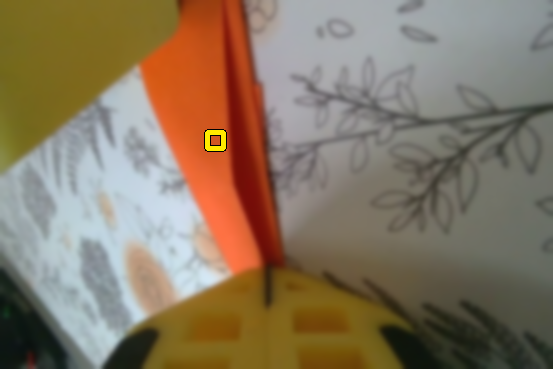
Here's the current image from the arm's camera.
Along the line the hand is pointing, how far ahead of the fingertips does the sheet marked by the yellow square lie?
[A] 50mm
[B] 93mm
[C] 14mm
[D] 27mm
[C]
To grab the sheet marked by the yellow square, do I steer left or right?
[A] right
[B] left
[B]
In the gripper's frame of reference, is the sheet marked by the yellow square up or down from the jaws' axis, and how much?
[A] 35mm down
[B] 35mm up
[B]
